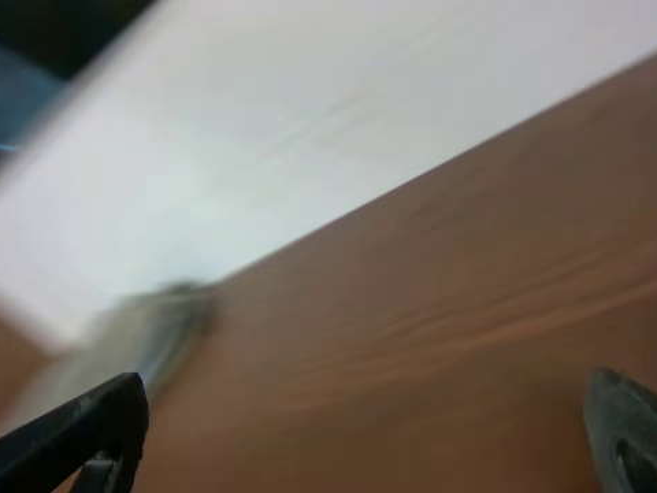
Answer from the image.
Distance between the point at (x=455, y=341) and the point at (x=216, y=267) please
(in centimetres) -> 54.6 centimetres
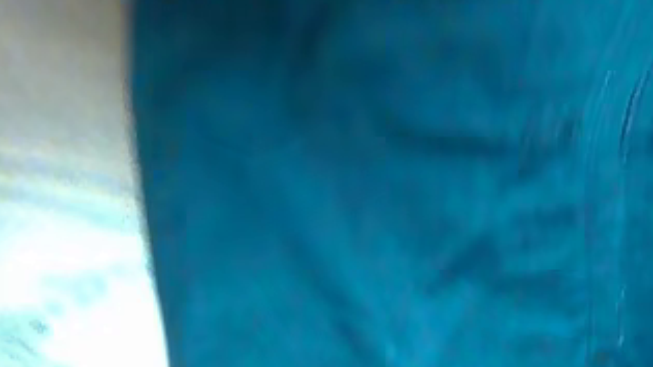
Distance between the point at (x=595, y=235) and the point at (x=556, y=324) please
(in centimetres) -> 3.5 centimetres
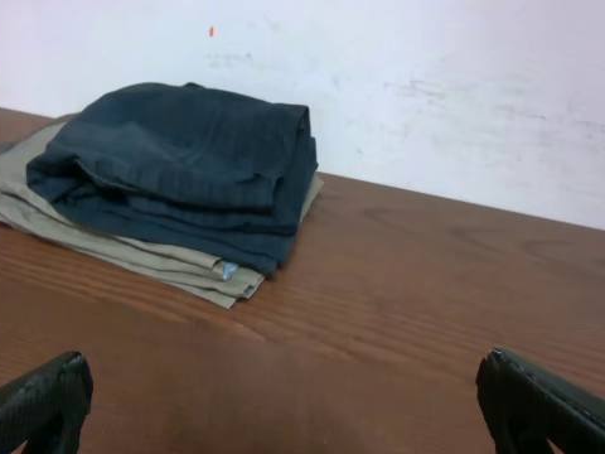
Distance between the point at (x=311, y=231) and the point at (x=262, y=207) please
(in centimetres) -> 11.6 centimetres
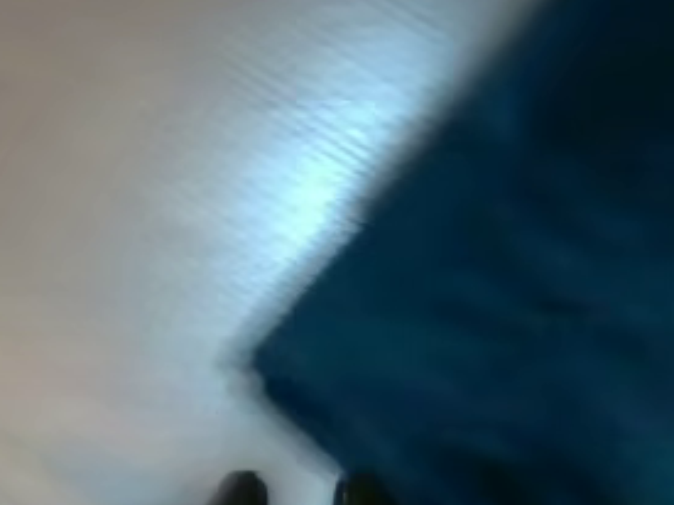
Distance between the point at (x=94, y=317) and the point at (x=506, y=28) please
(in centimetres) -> 13.8 centimetres
